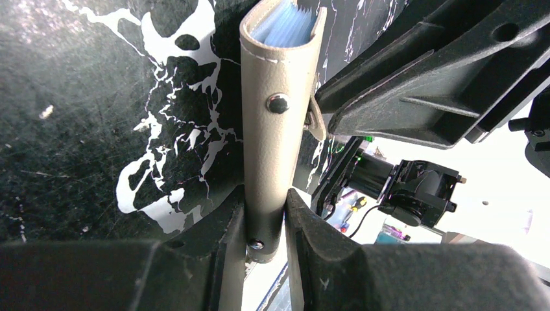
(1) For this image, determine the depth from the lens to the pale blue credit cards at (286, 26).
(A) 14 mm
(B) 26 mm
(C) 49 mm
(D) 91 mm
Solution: D
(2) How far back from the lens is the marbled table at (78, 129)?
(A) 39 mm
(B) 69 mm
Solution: B
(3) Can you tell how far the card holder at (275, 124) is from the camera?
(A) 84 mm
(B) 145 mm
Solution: A
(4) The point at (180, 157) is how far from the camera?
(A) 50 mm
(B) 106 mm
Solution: B
